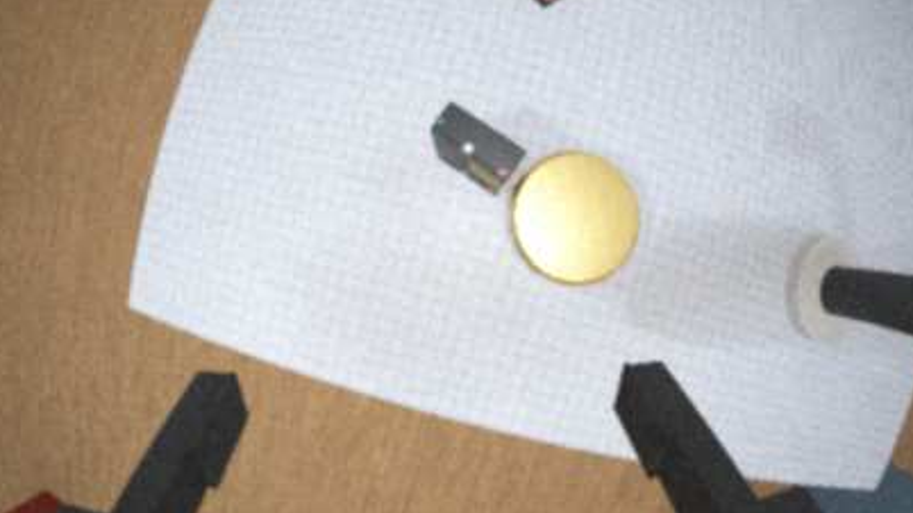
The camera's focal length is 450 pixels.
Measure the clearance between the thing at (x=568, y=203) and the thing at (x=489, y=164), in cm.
0.6

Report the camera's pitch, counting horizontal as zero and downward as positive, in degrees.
89

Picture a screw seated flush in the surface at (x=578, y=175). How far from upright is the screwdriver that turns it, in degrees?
0

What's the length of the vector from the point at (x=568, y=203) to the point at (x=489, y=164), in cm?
7.1

